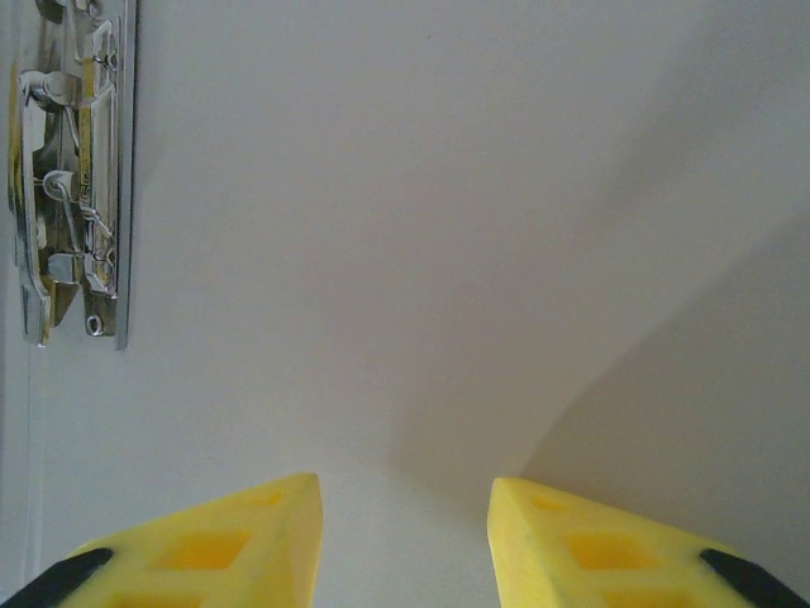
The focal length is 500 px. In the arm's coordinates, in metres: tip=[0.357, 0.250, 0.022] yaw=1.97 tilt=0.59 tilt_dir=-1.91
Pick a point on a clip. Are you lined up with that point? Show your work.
Clip: pixel (70, 177)
Going straight down, the gripper lands at: (425, 485)
Error right in the picture ≈ -0.097 m
Error up in the picture ≈ 0.068 m
Picture right, in the arm's axes = (cos(yaw), sin(yaw)) = (cos(1.97), sin(1.97)) = (-0.389, 0.921)
Picture up, in the arm's axes = (-sin(yaw), cos(yaw)) = (-0.921, -0.389)
Move = error right × picture right + error up × picture up = -0.097 × (-0.389, 0.921) + 0.068 × (-0.921, -0.389) = (-0.025, -0.116) m
Target = tip + move = (0.357, 0.250) + (-0.025, -0.116) = (0.332, 0.134) m
Length of the move = √((-0.025)² + (-0.116)²) = 0.119 m
Lined up (within 0.02 m)? 0.119 ≥ 0.02, so no
